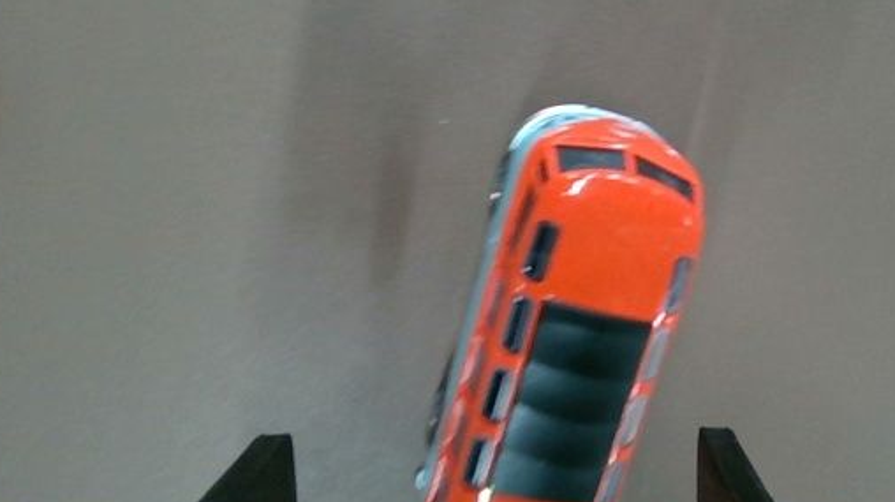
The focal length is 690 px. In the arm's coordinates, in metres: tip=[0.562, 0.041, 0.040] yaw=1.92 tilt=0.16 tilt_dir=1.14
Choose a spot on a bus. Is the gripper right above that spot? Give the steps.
Bus: pixel (562, 365)
Going straight down, the gripper lands at: (499, 445)
Offset right in the image ≈ 0.015 m
Offset up in the image ≈ 0.021 m
Image right, in the arm's axes = (cos(yaw), sin(yaw)) = (cos(1.92), sin(1.92)) = (-0.342, 0.940)
Image up, in the arm's axes = (-sin(yaw), cos(yaw)) = (-0.940, -0.342)
Move = offset right × image right + offset up × image up = 0.015 × (-0.342, 0.940) + 0.021 × (-0.940, -0.342) = (-0.025, 0.007) m
Goal = tip + move = (0.562, 0.041) + (-0.025, 0.007) = (0.537, 0.048) m
Length of the move = √((-0.025)² + 0.007²) = 0.026 m
Lined up (within 0.02 m)? 0.026 ≥ 0.02, so no
